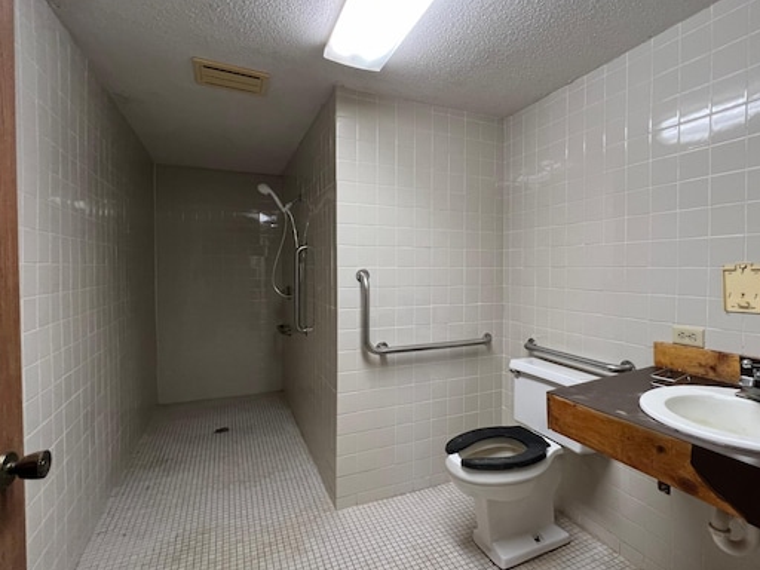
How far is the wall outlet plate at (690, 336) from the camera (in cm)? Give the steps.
Edge pixels: (672, 335), (705, 338)
Actual size: about 12.3 cm
Size in the image = sqrt((705 - 672)^2 + (338 - 335)^2) = 33 px
Focal length: about 360 px
Distance = focal length * actual size / size in the image = 360 * 12.3 / 33 = 134.2 cm
